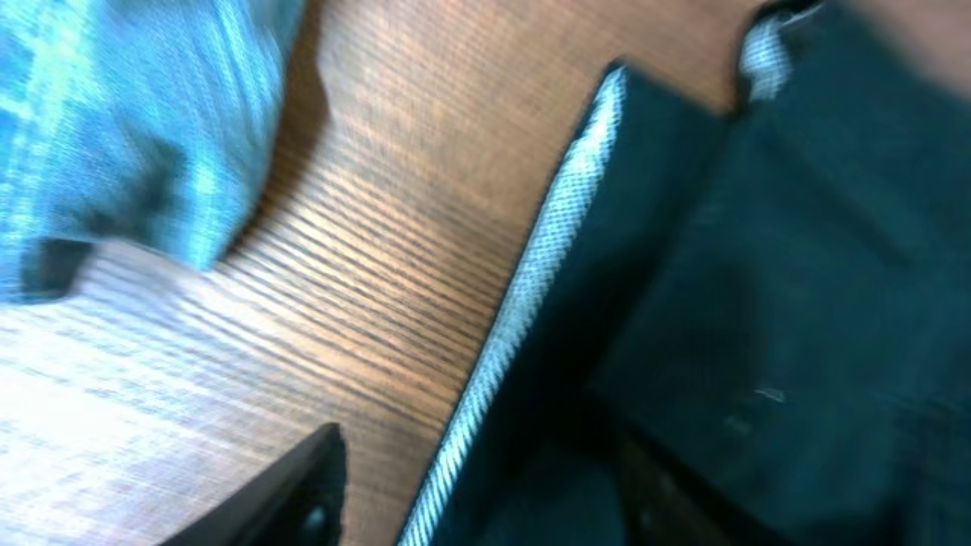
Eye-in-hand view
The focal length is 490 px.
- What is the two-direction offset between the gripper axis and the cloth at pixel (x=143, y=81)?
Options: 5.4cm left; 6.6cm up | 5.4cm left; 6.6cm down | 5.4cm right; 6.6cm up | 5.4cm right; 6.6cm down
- 5.4cm left; 6.6cm up
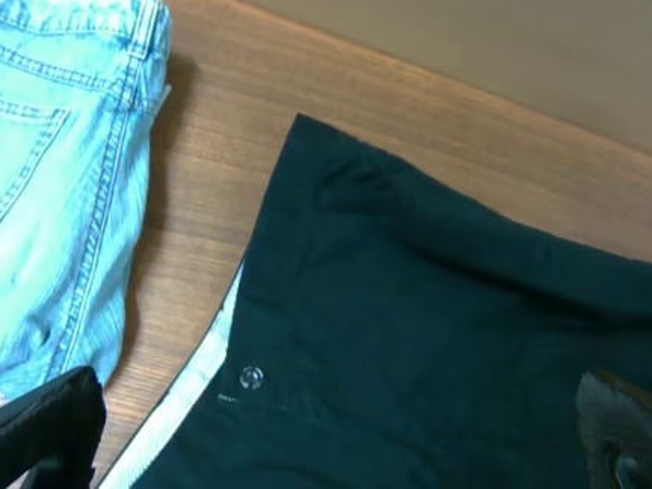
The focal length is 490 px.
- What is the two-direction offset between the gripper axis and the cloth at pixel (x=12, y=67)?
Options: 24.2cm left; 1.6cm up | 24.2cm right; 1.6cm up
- 24.2cm left; 1.6cm up
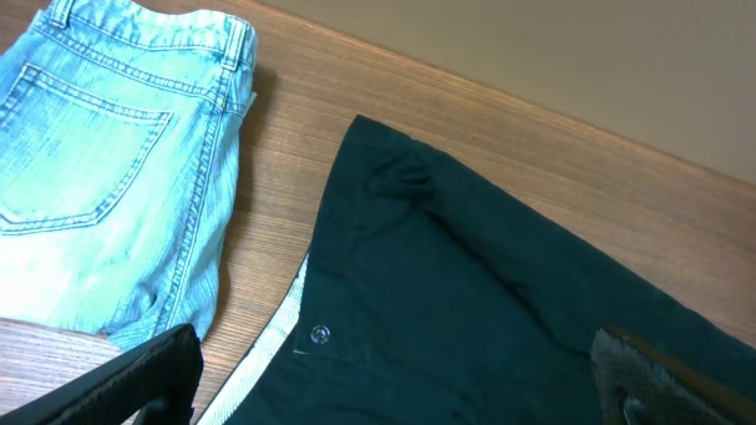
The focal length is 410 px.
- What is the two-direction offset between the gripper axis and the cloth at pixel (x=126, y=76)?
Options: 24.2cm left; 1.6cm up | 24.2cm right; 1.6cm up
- 24.2cm left; 1.6cm up
